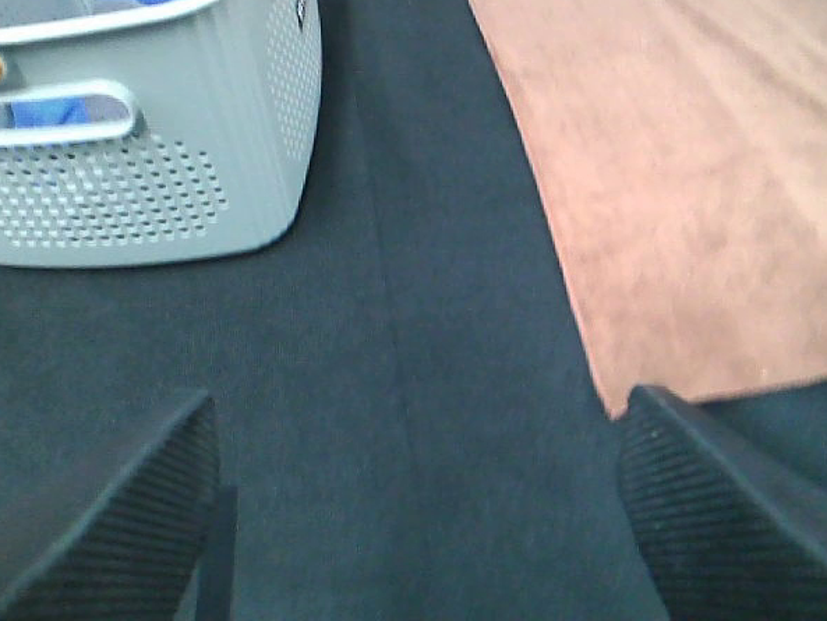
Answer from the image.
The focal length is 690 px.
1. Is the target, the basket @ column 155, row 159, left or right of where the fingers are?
Left.
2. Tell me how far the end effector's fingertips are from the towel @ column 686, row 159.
~448 mm.
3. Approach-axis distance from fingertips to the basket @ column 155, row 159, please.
~279 mm.
